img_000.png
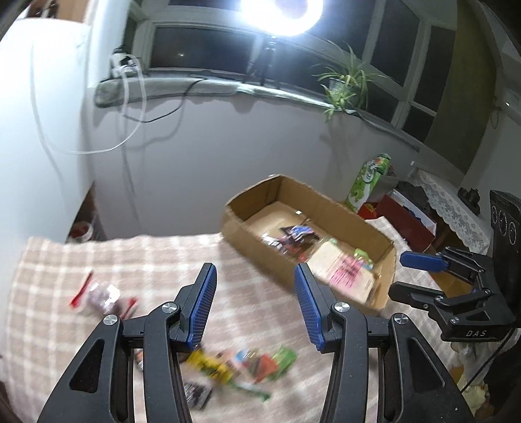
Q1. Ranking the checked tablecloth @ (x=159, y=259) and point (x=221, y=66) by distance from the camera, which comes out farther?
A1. point (x=221, y=66)

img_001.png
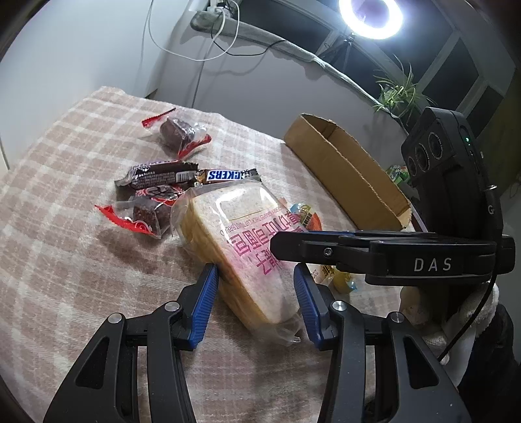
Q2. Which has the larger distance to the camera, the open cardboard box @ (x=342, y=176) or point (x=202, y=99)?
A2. point (x=202, y=99)

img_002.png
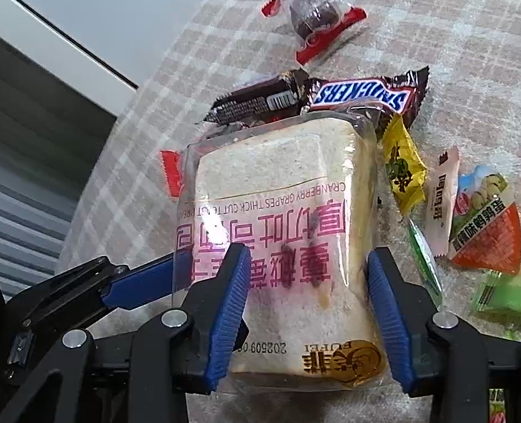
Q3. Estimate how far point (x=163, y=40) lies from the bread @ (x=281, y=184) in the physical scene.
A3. 31.6 cm

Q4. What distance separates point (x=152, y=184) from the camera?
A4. 27.1 cm

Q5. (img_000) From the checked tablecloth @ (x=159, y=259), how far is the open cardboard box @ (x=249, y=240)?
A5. 12.7 cm

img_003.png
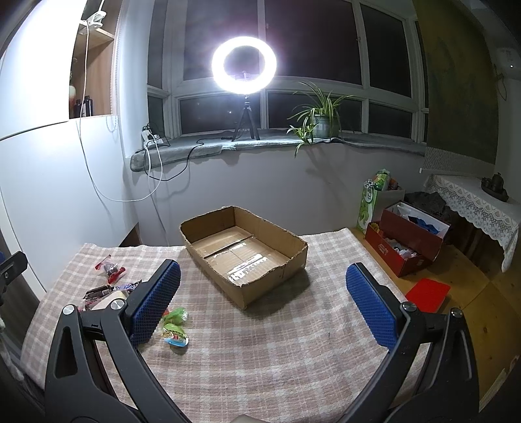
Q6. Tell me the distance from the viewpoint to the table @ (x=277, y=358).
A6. 21.5 cm

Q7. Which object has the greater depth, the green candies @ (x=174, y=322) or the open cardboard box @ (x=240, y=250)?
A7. the open cardboard box

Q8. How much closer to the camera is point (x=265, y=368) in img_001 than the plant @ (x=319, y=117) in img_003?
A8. 60.0 cm

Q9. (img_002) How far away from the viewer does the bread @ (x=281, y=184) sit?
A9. 13.3 cm

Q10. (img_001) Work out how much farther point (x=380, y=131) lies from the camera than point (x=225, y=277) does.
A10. 58.1 cm

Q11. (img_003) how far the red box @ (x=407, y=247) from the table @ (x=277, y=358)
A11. 72.4 cm

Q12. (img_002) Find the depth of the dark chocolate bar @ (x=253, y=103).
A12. 20.2 cm

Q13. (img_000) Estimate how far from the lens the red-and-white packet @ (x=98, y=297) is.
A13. 15.7 cm

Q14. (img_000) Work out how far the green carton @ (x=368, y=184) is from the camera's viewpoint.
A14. 85.3 cm

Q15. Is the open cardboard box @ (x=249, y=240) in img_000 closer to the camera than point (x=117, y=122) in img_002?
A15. yes

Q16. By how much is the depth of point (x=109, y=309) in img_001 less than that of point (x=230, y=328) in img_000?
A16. 11.4 cm

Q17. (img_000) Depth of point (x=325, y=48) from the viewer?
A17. 108.0 cm

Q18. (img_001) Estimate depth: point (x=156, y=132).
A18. 21.6 cm

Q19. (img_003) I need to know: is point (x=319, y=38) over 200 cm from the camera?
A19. no

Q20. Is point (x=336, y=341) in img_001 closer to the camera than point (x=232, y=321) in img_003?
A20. yes

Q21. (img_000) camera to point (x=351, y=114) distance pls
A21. 67.5 cm

